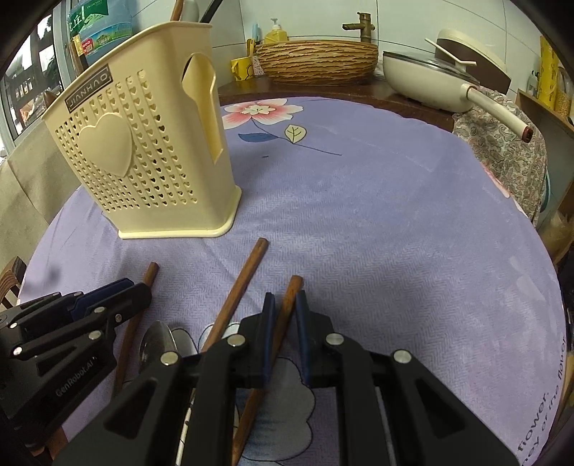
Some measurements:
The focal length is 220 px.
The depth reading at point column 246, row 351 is 7.3 cm.
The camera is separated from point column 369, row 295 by 12.2 cm.
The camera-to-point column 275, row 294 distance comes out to 13.2 cm.
